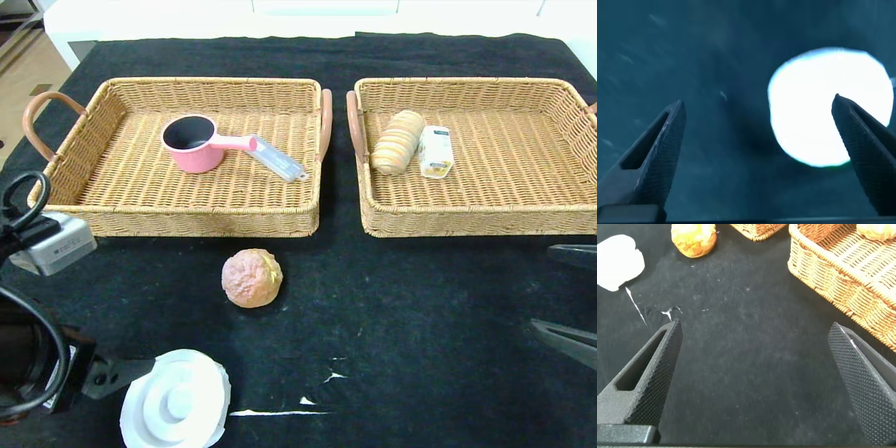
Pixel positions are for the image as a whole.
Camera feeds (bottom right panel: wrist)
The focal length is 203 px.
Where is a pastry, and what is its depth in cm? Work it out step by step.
Pixel: (693, 238)
Edges: (672, 241), (716, 241)
Span in the image = 716 - 672 = 44 px
Real span ~ 7.5 cm
Distance from the camera = focal length * real span / span in the image = 203 * 7.5 / 44 = 34.6 cm
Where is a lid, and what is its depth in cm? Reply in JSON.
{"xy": [612, 262], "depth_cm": 35.1}
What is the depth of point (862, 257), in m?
0.303
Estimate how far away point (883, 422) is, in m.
0.075
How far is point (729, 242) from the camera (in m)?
0.367
